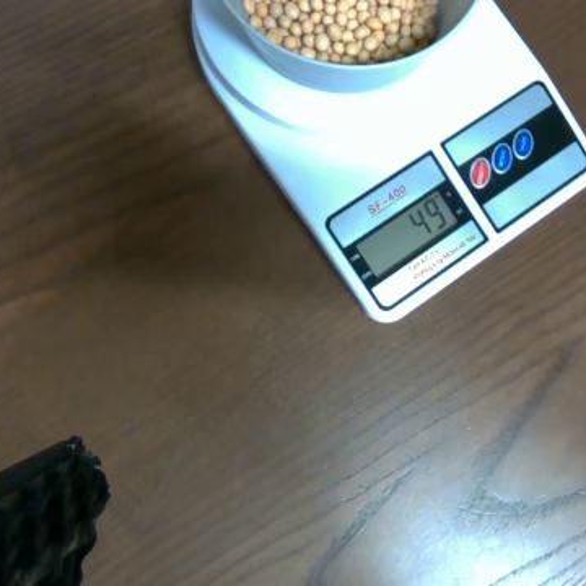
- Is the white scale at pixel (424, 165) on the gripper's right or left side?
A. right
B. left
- A.
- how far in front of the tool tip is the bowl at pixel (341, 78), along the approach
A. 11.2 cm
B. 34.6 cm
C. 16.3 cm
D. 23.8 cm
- C.
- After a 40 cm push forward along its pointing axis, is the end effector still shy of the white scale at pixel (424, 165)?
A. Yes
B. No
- B.
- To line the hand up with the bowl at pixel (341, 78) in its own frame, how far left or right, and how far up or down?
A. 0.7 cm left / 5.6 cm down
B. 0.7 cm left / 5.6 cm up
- B.
